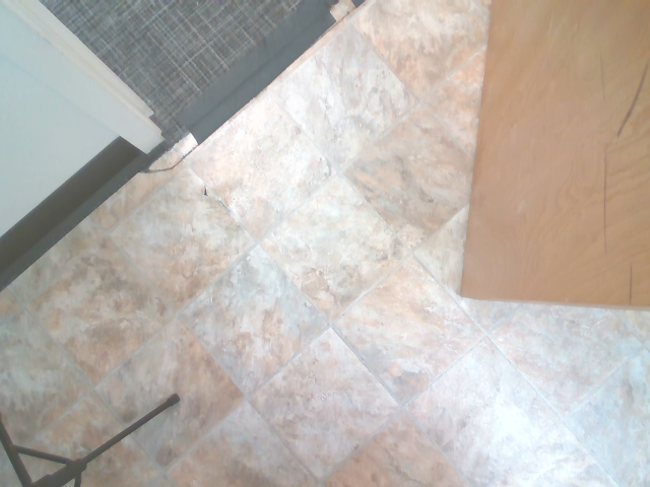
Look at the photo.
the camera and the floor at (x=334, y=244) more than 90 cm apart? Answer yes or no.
Yes
